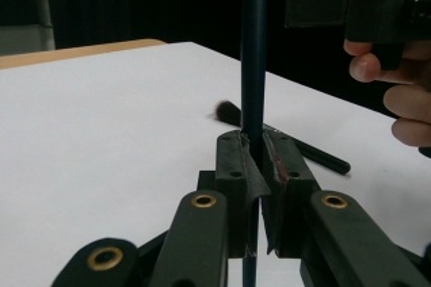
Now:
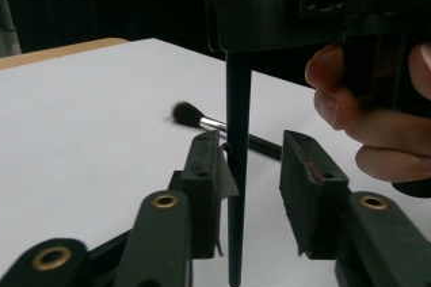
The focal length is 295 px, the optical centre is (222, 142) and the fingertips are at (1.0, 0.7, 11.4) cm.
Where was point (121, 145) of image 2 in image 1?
[170, 136]
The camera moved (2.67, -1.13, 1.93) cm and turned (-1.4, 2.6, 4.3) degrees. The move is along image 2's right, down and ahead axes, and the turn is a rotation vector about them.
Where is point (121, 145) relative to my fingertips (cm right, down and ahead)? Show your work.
Same point in image 1: (170, 136)
Lens distortion: small
Corrected for the turn = (170, 136) rotated by (1.4, -2.6, -4.3) degrees = (155, 133)
Disparity in x = 155 − 121 = 34 px
Pixels from centre = 155 − 222 = -67 px
Depth = (focal length × move right − pixels from centre × move ahead) / disparity = (295 × 2.67 − (-67) × 1.93) / 34 = (787.65 − (-129.31)) / 34 = 916.96 / 34 = 27.0 cm
Right of the camera = (x − centre x) × depth / focal length = (121 − 222) × 27.0 / 295 = -9.2 cm
Down from the camera = (y − centre y) × depth / focal length = (145 − 142) × 27.0 / 295 = 0.3 cm
Offset = (right, down, depth) − fingertips = (-9.2, 0.3, 27.0) − (1.0, 0.7, 11.4) = (-10.2, -0.4, 15.6) cm
Between the fingers? no
